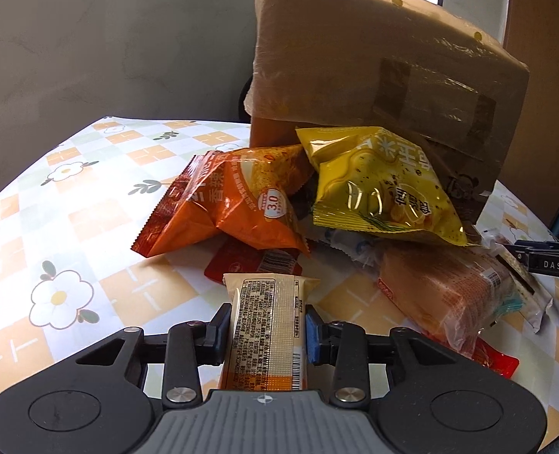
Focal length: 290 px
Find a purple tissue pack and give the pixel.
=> Not in the image
Between the surface at x=393, y=23 and the cardboard box at x=386, y=72, what's the distance? Report lengths in cm.
=> 5
What's the depth of the surface at x=314, y=254 in this frame? Report lengths in cm.
=> 24
Measure how much further back the surface at x=102, y=154 is relative to the surface at x=358, y=195. Report lengths in cm.
=> 20
